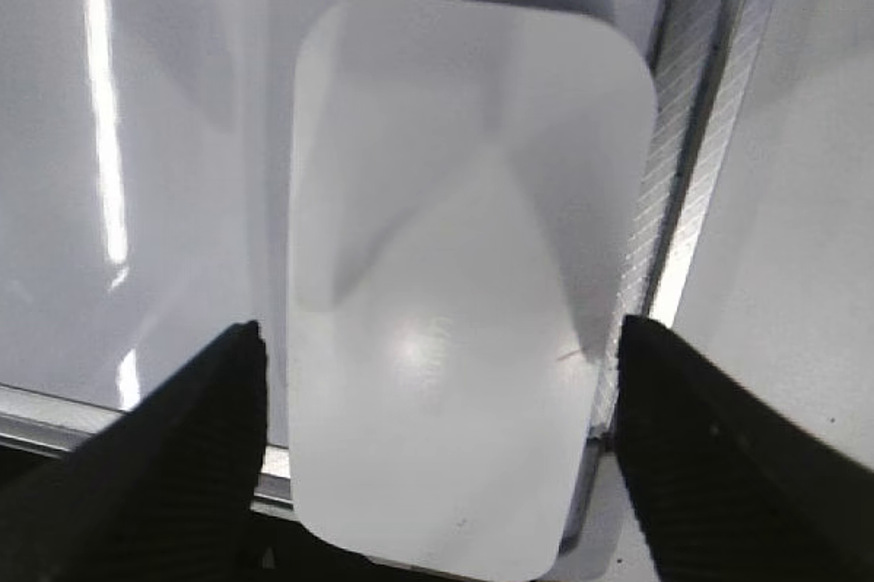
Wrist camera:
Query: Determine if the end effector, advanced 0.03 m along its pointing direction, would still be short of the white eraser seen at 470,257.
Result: no
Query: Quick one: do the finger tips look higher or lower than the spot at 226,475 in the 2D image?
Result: higher
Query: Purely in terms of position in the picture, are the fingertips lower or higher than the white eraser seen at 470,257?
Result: lower
